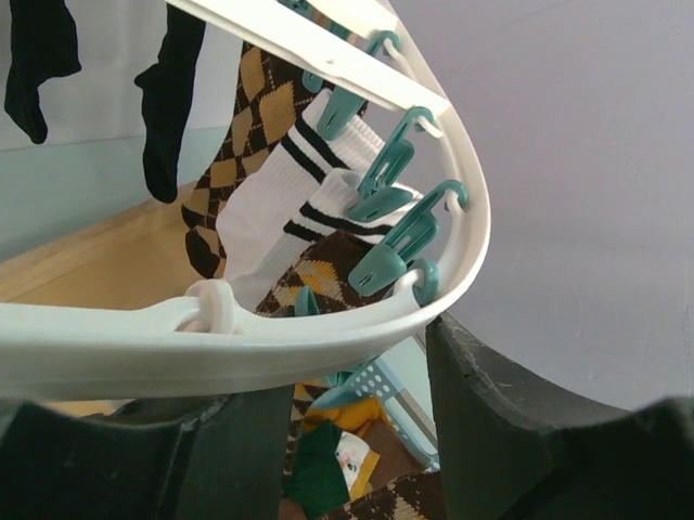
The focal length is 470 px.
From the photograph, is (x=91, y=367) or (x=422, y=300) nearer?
(x=91, y=367)

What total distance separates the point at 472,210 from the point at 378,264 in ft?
0.137

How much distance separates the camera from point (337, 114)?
229 mm

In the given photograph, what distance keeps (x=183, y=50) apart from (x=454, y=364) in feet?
1.362

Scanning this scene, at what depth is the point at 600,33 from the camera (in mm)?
455

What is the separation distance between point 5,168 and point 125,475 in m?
0.647

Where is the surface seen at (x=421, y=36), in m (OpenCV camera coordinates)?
(0.098, -0.293, 0.605)

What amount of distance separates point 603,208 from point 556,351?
19.5 cm

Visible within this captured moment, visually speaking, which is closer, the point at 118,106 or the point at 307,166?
the point at 307,166

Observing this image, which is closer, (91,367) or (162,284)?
(91,367)

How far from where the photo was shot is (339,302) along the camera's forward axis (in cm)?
21.3

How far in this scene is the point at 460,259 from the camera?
0.492 ft

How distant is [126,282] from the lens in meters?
0.538

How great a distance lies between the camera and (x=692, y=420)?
32mm

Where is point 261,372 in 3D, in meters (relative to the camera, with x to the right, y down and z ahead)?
(-0.018, 0.023, 0.097)

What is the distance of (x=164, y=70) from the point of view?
448mm

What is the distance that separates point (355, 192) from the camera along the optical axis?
0.716 ft
